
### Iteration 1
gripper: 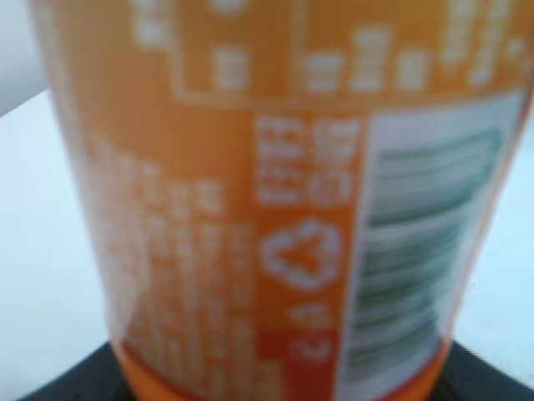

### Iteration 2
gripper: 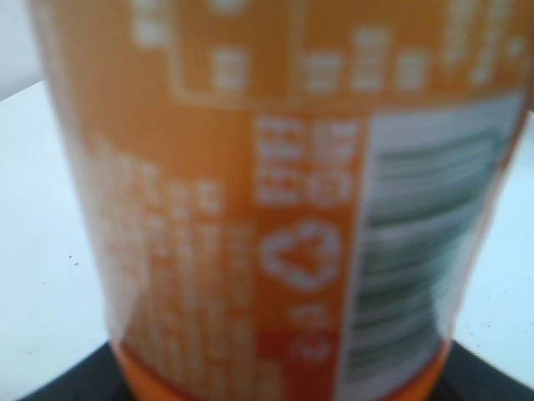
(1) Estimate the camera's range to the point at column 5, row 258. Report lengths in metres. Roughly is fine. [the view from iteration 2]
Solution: 0.24m
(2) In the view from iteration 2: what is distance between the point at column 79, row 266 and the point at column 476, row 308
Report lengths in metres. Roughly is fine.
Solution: 0.21m
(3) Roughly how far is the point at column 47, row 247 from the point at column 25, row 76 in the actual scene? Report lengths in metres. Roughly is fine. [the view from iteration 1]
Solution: 0.27m
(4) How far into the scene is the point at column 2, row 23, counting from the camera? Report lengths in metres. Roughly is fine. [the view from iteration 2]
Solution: 0.49m
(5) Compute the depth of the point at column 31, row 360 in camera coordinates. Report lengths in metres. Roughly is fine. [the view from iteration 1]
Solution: 0.19m
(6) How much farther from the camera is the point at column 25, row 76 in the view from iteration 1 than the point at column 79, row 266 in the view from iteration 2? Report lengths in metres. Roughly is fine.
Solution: 0.20m
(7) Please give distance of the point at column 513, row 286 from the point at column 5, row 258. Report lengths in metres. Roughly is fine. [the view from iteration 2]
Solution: 0.29m
